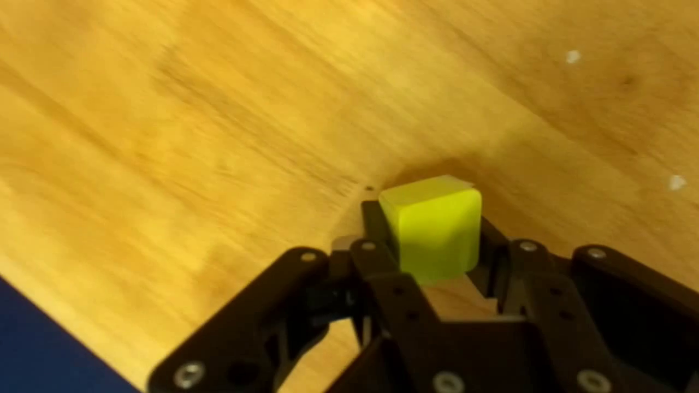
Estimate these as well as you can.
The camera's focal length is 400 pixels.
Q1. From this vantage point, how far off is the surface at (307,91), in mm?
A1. approximately 211 millimeters

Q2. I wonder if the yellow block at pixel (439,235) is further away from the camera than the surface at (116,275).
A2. nope

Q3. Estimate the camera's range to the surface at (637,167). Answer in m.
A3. approximately 0.184 meters

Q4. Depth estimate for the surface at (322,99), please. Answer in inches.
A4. approximately 8.3 inches

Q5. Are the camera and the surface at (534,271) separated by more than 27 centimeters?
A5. nope

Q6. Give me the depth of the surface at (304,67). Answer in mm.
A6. approximately 209 millimeters

